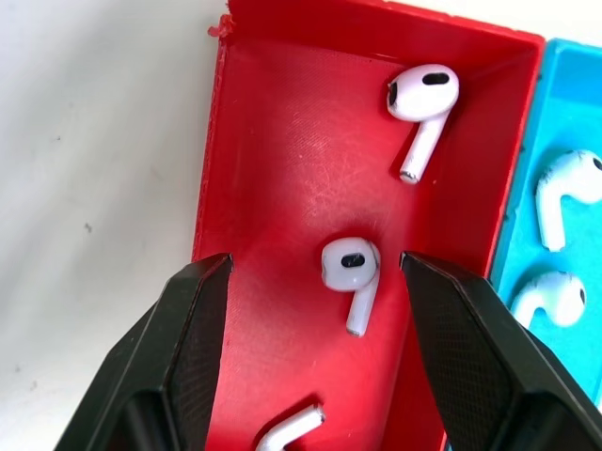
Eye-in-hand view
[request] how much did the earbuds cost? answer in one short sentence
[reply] i can't tell what they cost from a photo.
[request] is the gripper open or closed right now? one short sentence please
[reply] the gripper is open, with a gap between its two fingers.
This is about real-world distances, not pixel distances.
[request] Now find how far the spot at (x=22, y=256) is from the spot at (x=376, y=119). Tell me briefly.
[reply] My estimate is 127 mm.
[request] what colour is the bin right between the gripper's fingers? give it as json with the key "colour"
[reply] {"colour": "red"}
